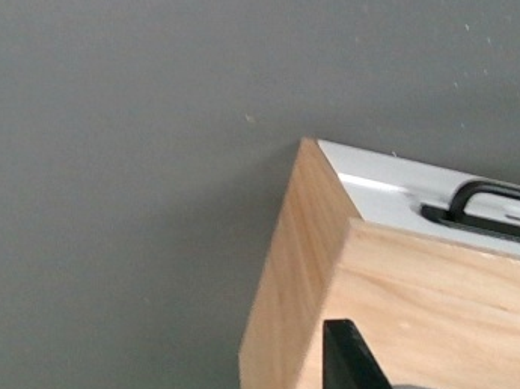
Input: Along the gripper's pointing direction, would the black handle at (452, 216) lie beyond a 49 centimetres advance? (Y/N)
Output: N
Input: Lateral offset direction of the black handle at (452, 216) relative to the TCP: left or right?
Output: Right
